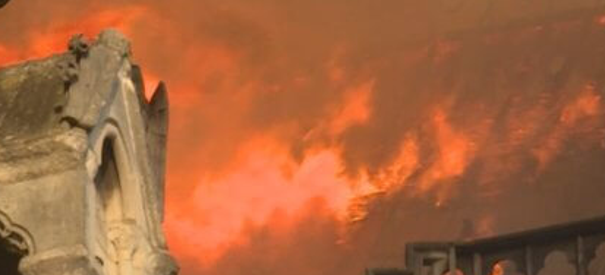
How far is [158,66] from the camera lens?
4136 cm

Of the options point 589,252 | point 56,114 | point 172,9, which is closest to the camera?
point 56,114

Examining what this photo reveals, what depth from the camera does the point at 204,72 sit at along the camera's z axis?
41.5 metres

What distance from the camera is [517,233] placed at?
3533 cm

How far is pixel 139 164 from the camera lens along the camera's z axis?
24586 millimetres

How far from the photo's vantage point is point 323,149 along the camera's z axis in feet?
136

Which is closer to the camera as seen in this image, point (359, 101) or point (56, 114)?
point (56, 114)

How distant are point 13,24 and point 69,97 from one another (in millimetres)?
15746

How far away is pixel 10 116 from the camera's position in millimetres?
24139

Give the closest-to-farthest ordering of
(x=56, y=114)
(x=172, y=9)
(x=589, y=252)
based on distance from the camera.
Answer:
(x=56, y=114), (x=589, y=252), (x=172, y=9)

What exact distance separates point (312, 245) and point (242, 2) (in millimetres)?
1896

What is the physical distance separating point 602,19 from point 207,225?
3314 mm

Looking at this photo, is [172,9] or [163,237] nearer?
[163,237]

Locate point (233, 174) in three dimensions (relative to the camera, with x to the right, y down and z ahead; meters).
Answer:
(-0.49, 0.27, 41.26)

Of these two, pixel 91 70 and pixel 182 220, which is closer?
pixel 91 70

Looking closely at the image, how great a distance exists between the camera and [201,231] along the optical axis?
41005 mm

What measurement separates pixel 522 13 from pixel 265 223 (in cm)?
250

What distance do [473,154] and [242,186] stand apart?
5.51 ft

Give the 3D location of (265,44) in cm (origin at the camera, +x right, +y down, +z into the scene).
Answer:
(-26, -67, 4167)

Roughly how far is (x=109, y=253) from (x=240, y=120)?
17250 mm

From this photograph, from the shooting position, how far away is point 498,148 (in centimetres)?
4130

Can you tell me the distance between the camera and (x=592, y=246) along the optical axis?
35.1m

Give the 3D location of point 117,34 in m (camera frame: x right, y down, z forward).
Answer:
(-0.78, -0.44, 24.64)
